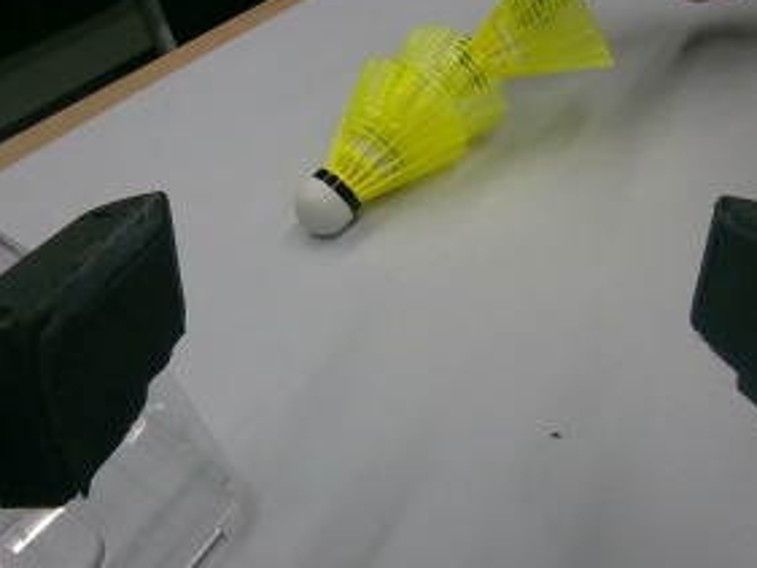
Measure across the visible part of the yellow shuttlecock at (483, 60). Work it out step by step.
Actual size: about 13.5 cm
Endpoints: (329, 155), (582, 0)
Apparent size = sqrt((582 - 329)^2 + (155 - 0)^2) = 297 px
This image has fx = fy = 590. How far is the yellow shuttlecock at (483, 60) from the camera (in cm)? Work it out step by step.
Distance from the camera = focal length * actual size / apparent size = 590 * 13.5 / 297 = 26.8 cm
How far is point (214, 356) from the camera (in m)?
0.227
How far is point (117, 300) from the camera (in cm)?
7.5
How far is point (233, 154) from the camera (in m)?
0.347
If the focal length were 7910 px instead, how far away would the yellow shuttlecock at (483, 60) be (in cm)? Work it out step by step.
Distance from the camera = focal length * actual size / apparent size = 7910 * 13.5 / 297 = 359.5 cm
